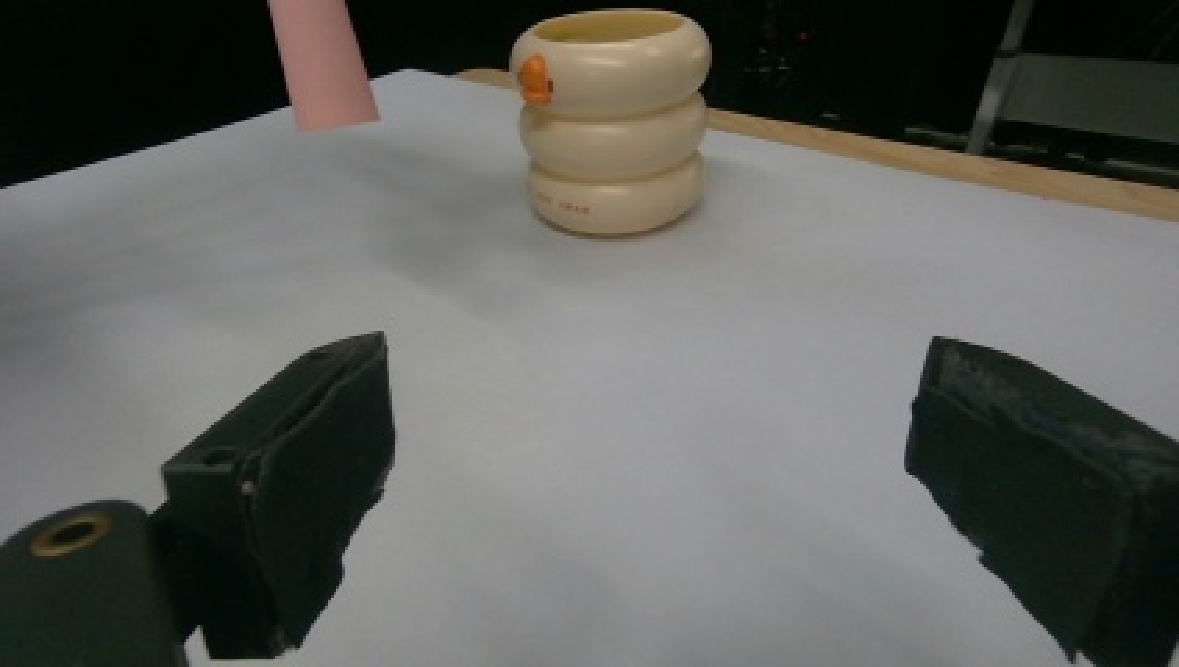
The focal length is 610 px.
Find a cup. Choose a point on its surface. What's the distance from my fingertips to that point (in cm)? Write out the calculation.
Where the fingertips would meet: at (636, 368), depth ≈ 11.2 cm
Cup: at (613, 65), depth ≈ 27.2 cm
Forward = object depth - fingertip depth = 27.2 - 11.2 = 16.0 cm
Right of the fingertips ≈ 0.2 cm
Down from the fingertips ≈ -12.7 cm
Distance = √(forward² + right² + down²) = √(16.0² + 0.2² + (-12.7)²) = 20.4 cm
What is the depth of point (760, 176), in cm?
38.0
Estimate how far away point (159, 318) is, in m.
0.299
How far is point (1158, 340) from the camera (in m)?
0.237
